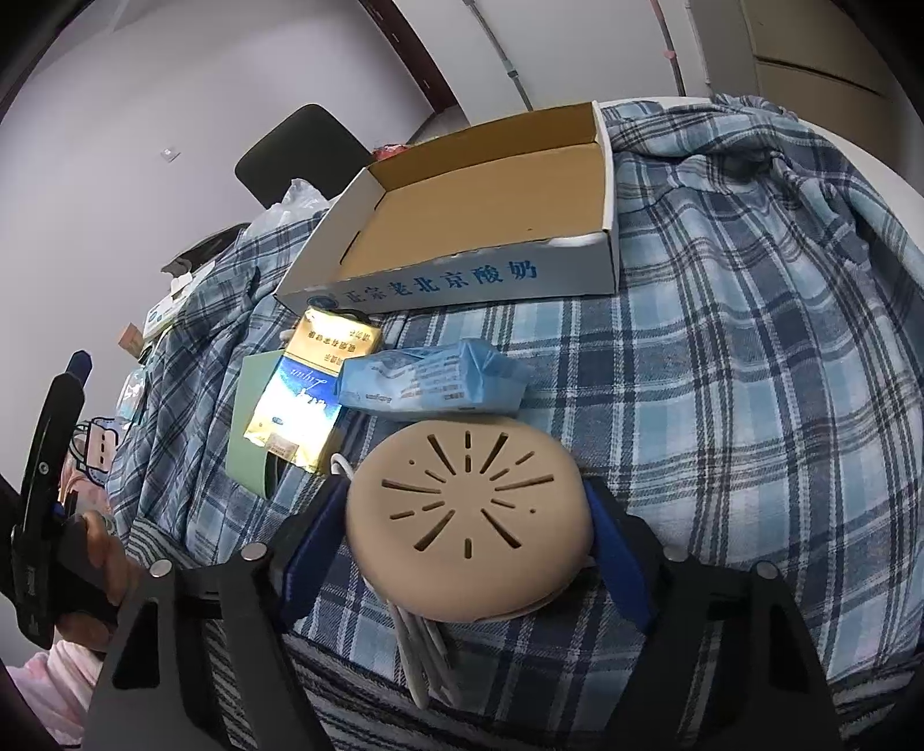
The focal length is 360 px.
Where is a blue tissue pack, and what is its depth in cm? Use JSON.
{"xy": [412, 384], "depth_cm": 13.1}
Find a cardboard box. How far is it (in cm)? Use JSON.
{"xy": [502, 209], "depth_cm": 23.3}
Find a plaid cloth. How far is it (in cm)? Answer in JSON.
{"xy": [742, 394], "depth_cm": 10.6}
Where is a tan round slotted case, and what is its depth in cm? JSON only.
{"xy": [469, 520], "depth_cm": 9.6}
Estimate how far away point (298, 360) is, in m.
0.19
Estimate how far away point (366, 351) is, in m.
0.19
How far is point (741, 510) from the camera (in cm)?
8.9
